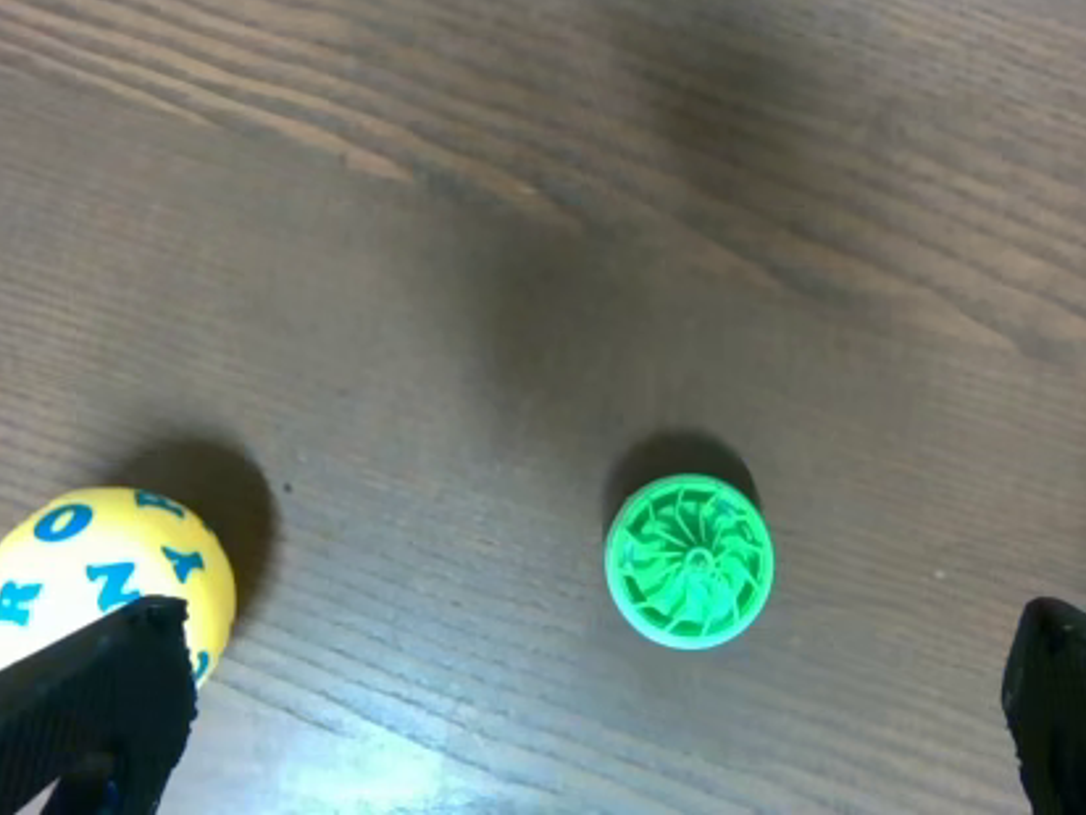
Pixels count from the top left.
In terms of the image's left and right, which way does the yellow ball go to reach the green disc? Right.
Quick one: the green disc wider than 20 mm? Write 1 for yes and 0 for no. 1
